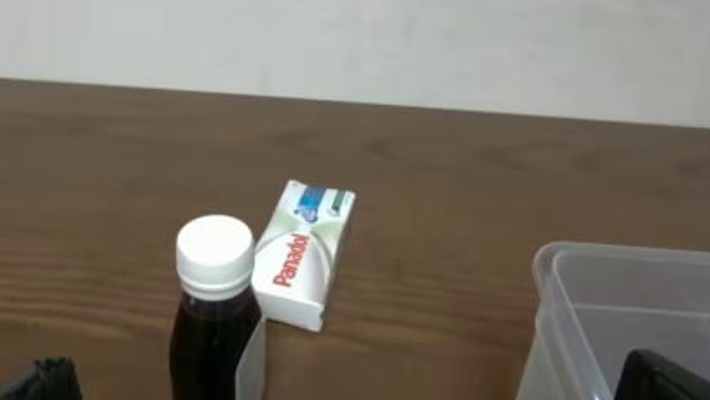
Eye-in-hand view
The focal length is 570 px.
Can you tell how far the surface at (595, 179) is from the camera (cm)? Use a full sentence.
The surface at (595, 179) appears at a camera distance of 52.4 cm.
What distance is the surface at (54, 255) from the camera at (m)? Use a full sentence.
Relative to the camera, the surface at (54, 255) sits at a depth of 0.367 m.
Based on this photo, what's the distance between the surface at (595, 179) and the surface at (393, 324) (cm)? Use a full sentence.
The actual distance between the surface at (595, 179) and the surface at (393, 324) is close to 28.1 cm.
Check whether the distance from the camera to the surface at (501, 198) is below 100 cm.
Yes.
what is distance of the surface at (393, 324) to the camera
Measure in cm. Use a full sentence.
The estimated depth of the surface at (393, 324) from the camera is 34.7 cm.
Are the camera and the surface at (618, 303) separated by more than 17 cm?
Yes.
